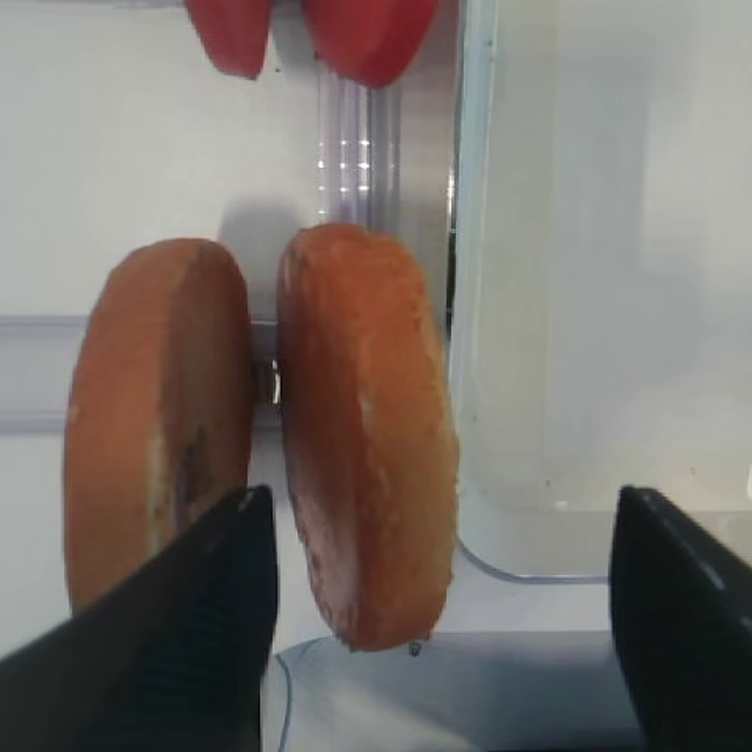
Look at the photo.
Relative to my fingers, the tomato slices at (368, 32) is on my left.
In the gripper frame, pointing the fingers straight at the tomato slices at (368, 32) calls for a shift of 1.4 cm to the left and 7.1 cm up.
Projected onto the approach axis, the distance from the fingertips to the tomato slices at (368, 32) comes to 5.5 cm.
